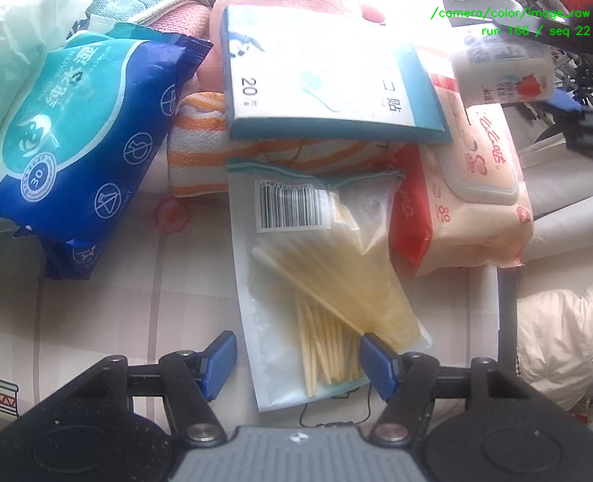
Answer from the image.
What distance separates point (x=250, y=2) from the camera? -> 19.2 cm
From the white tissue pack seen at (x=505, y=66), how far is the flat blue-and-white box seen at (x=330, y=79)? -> 12.3 cm
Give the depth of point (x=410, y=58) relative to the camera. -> 19.8 cm
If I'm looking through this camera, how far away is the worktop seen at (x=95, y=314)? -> 18.9 cm
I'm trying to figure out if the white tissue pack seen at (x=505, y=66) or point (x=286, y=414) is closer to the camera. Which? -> The white tissue pack seen at (x=505, y=66)
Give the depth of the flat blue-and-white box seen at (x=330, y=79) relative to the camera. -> 17.2 cm
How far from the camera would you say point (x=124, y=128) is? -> 14.5 cm
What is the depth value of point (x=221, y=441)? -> 5.6 cm
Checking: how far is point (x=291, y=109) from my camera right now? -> 16.1 cm
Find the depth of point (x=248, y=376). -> 21.3 cm
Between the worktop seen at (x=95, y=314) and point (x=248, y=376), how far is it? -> 12.0 cm
